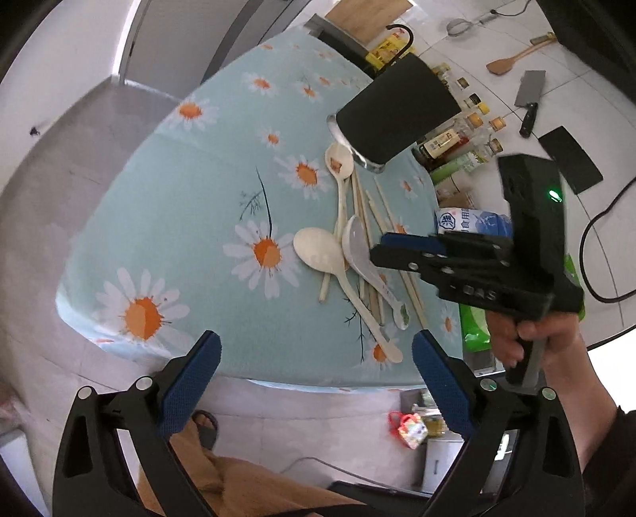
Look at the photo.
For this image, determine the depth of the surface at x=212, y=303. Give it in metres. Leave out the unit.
0.137
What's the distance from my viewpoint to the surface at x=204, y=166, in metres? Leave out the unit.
0.164
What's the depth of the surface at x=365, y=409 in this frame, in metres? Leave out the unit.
1.277
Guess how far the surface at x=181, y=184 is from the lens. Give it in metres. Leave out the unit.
0.147
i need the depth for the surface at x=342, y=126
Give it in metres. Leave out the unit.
0.297
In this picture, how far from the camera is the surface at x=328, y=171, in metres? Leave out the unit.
0.261
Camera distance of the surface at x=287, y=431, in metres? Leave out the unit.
0.956
